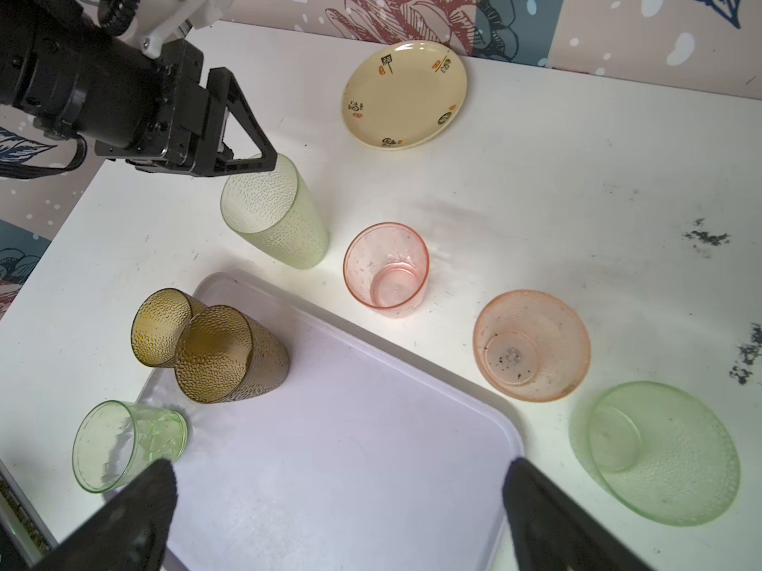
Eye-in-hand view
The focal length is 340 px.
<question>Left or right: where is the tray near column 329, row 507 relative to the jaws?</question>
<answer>Left</answer>
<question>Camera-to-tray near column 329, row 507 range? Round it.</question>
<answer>About 12 inches</answer>
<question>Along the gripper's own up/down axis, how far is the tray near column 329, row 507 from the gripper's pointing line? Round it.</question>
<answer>Down: 9 inches</answer>
